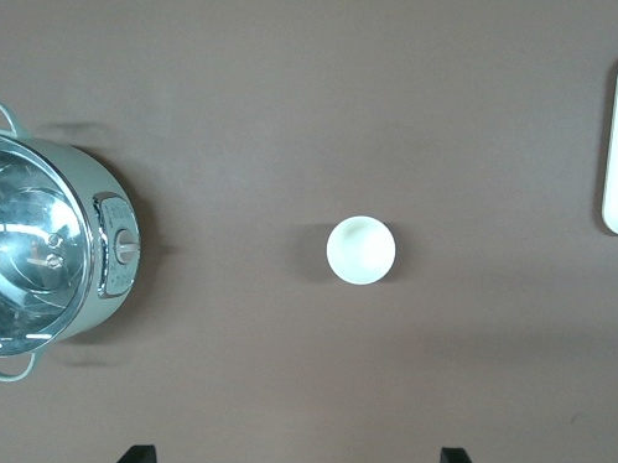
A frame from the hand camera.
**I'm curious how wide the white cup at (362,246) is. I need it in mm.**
77 mm

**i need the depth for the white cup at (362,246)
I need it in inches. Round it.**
23 in

